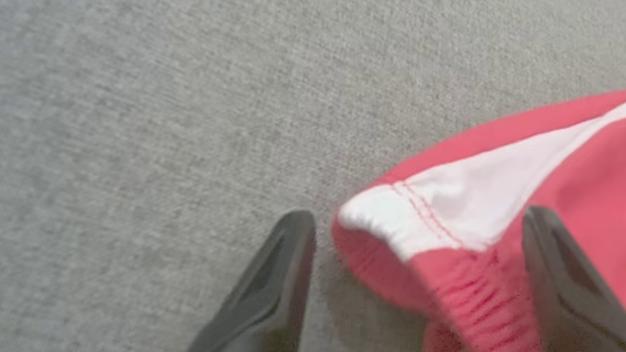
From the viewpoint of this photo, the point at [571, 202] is 14 centimeters away.
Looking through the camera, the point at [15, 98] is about 11 centimeters away.
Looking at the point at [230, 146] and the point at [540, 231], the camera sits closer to the point at [540, 231].
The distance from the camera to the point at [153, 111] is 12 centimeters.
